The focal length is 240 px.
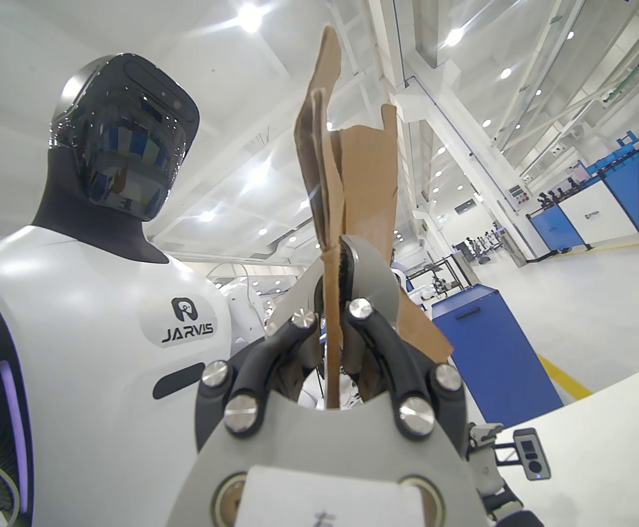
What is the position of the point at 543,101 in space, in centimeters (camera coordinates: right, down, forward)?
(462.7, -322.9, 496.3)

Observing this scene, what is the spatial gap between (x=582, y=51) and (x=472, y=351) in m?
5.761

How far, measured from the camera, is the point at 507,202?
186.29 inches

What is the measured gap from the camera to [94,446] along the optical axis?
17.1cm

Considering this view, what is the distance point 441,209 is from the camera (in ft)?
20.271

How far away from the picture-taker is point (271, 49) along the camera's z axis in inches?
118.84

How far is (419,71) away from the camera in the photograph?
4.096 metres

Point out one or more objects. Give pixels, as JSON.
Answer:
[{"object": "carton", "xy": [368, 188]}]

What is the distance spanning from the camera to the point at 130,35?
7.525 ft

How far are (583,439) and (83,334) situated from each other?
838 mm

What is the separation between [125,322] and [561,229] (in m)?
6.490

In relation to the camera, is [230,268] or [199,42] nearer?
[199,42]

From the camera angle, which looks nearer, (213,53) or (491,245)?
(213,53)

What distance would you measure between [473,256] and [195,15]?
655.1cm

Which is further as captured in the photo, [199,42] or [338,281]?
[199,42]

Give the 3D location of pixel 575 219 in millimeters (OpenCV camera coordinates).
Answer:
(4550, -577, 4292)

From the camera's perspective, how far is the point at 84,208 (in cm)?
28.4

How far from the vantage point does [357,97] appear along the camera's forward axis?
4164 millimetres
